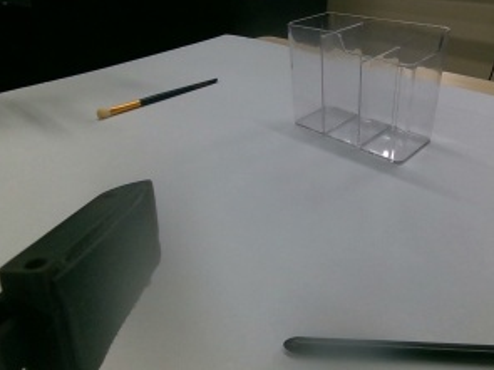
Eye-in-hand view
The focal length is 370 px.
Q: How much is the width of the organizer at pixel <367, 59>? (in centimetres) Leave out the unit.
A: 13.2
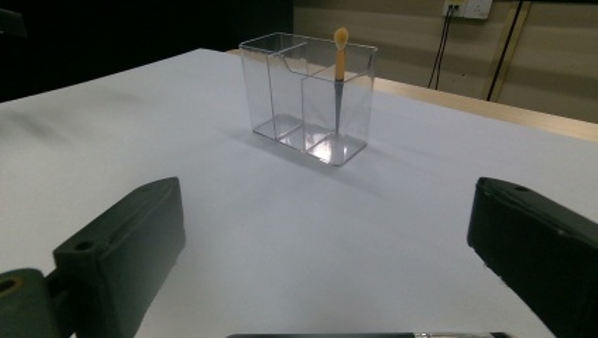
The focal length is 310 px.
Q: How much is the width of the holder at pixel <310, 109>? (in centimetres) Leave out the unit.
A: 12.8
